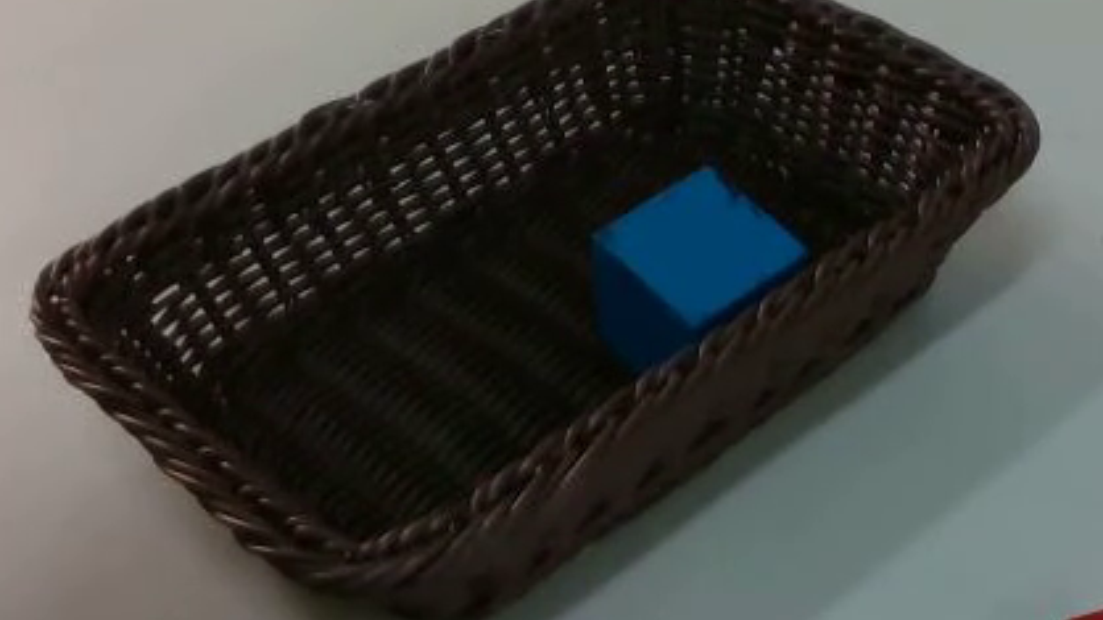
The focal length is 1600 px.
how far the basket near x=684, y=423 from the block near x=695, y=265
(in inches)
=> approximately 2 inches
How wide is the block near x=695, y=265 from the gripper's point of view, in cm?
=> approximately 7 centimeters
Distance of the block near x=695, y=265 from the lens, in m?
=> approximately 0.50 meters
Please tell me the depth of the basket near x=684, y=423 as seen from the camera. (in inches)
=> approximately 19 inches
